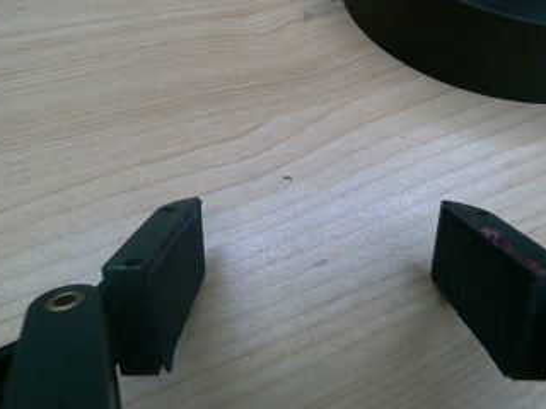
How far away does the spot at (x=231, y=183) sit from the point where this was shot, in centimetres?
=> Roughly 12.5 cm
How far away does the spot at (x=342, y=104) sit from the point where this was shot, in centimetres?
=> Roughly 14.2 cm
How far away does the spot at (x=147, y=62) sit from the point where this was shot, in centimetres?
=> Roughly 15.4 cm
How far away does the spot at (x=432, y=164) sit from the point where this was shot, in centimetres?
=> Roughly 12.8 cm
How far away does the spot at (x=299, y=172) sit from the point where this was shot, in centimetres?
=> Roughly 12.6 cm
